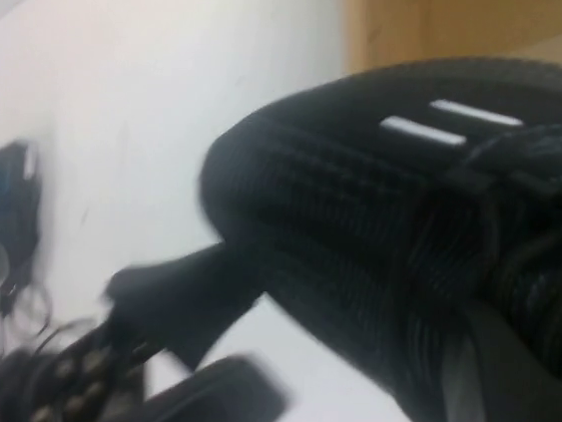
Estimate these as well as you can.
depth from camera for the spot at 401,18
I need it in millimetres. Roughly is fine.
~456 millimeters
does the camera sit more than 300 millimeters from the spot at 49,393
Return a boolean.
false
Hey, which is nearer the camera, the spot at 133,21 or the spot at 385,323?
the spot at 385,323
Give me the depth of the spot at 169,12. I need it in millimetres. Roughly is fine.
~737 millimeters
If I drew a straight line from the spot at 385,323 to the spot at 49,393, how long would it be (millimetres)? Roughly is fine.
~134 millimeters
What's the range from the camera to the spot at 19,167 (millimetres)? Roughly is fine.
~829 millimeters
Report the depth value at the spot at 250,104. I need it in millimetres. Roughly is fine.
~632 millimeters
